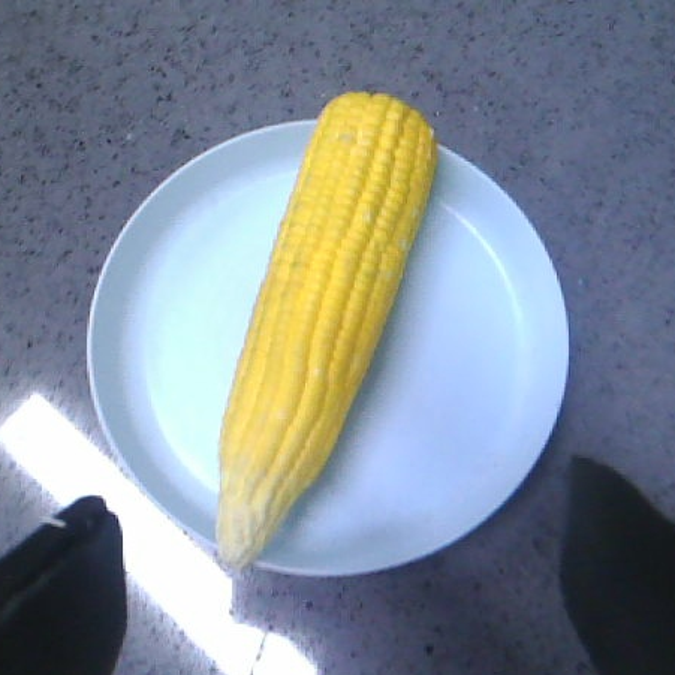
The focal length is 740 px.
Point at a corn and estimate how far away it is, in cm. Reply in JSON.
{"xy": [362, 186], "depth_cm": 26.6}
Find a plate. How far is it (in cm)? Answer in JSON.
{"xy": [455, 407], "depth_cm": 29.4}
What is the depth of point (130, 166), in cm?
32.6
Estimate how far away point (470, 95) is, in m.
0.333
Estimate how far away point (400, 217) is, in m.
0.272
